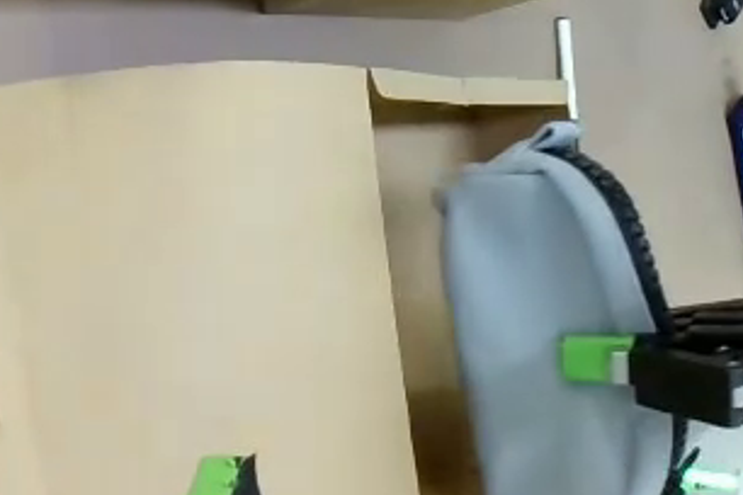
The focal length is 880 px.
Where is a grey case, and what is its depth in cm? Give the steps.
Pixel: (530, 326)
Endpoints: (460, 357), (665, 317)
Size in pixels = √((665 - 460)² + (357 - 317)²) = 209 px
True size ≈ 10.9 cm
Distance from the camera = focal length × true size / size in pixels = 880 × 10.9 / 209 = 45.9 cm
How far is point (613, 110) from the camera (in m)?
0.765
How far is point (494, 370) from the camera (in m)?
0.449
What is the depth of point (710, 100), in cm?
93.5
